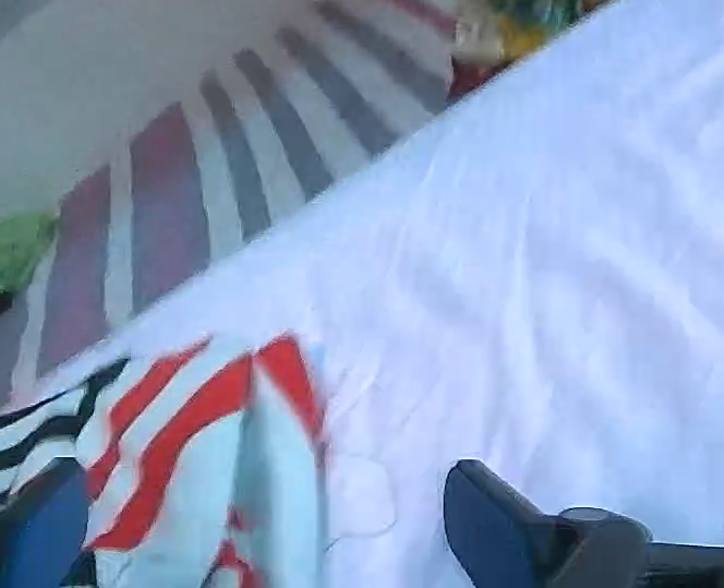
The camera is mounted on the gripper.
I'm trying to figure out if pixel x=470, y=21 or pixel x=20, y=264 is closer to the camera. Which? Pixel x=470, y=21.
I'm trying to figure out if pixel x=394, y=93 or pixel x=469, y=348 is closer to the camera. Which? Pixel x=469, y=348.
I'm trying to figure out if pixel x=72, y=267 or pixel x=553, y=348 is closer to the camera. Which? Pixel x=553, y=348.
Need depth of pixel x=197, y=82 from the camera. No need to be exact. ~173 centimeters.
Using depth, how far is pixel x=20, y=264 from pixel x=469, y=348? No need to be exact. ~134 centimeters.
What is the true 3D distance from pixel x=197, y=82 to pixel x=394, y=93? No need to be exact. ~72 centimeters.
